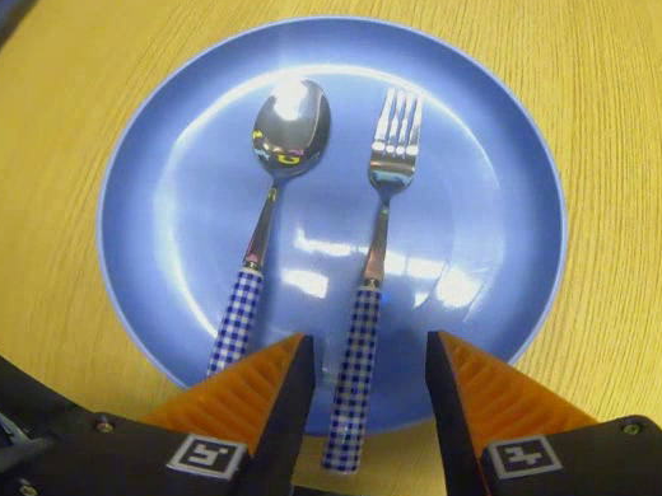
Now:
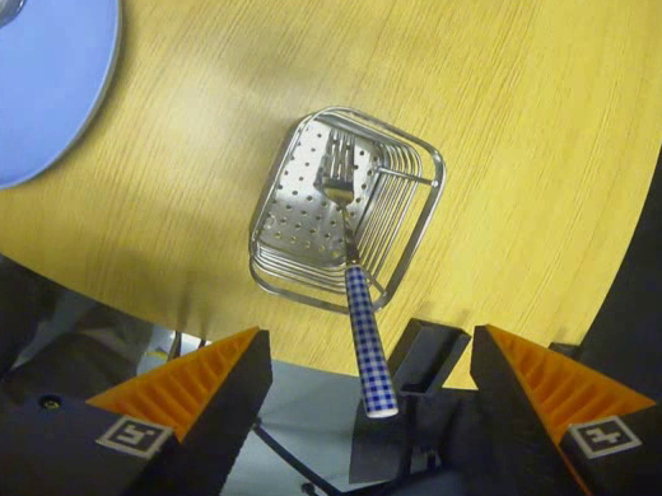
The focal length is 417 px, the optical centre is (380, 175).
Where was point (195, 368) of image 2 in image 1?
on the gripper
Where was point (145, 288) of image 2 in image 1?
hidden
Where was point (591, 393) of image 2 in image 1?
on the gripper
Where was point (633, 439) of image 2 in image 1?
on the gripper
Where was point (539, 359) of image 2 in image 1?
on the gripper
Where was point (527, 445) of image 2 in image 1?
on the gripper
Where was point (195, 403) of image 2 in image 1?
on the gripper
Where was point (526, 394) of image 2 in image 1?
on the gripper
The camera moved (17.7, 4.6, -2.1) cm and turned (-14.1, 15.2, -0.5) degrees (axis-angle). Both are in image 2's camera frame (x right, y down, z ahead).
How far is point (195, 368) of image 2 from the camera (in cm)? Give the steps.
Same point in image 1: it moves with the camera, so can't triangulate
Depth: about 10.7 cm
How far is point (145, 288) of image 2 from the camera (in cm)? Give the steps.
Same point in image 1: hidden, so can't triangulate
Depth: about 25.0 cm
